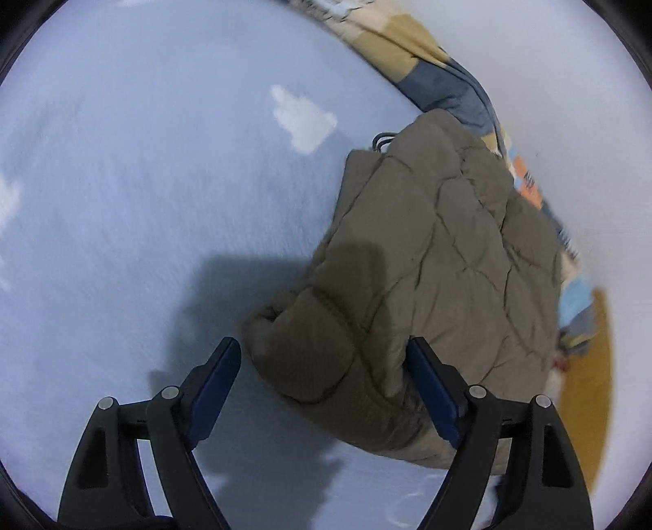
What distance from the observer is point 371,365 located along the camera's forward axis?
0.104 metres

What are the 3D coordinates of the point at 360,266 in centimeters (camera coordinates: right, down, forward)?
(1.7, -0.3, 11.6)

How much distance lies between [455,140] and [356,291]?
19.1 cm

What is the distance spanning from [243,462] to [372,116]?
36.4 centimetres

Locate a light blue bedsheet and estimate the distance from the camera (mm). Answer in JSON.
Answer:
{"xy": [162, 203], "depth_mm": 116}

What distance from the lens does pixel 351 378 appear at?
0.102m

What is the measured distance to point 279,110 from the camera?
0.181 m

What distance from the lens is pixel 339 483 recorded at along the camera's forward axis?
13.8 cm

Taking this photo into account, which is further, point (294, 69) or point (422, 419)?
point (294, 69)

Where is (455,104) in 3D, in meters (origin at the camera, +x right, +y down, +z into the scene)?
(0.242, -0.312, 0.336)

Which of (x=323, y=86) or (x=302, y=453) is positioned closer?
(x=302, y=453)

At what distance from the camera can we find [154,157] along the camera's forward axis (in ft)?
0.381

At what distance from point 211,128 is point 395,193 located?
0.134 m

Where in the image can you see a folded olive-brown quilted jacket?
[441, 261]

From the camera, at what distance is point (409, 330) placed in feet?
0.383

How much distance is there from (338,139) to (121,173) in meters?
0.189

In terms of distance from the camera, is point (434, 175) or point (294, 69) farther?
point (294, 69)

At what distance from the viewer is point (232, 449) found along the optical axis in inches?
4.25

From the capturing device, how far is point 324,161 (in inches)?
7.73
